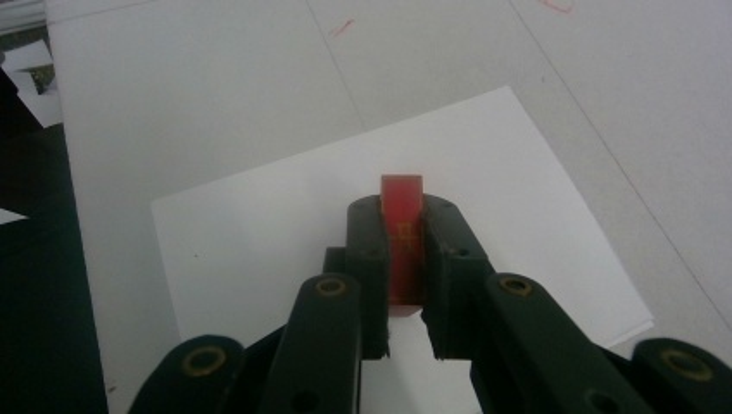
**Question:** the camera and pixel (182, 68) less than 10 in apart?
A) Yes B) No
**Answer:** A

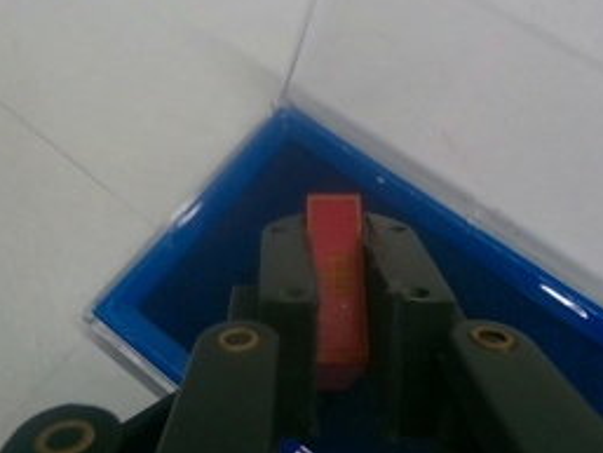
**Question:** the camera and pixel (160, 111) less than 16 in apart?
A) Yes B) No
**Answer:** A

